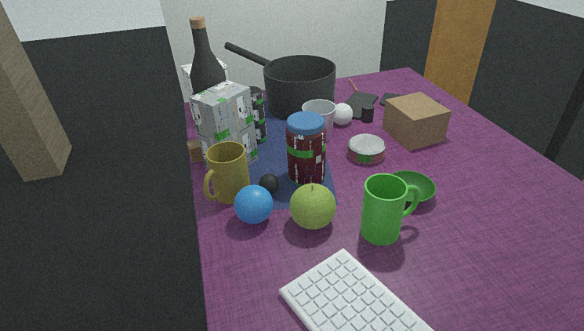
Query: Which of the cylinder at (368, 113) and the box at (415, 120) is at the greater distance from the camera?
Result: The more distant is the cylinder.
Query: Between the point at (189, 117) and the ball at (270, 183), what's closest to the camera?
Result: The ball at (270, 183) is closest.
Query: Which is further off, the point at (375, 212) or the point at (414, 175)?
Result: I think the point at (414, 175).
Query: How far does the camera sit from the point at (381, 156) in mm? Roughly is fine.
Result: Approximately 794 mm.
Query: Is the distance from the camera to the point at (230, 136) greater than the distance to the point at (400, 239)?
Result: yep
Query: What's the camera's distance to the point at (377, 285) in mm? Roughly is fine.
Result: Somewhere near 530 mm.
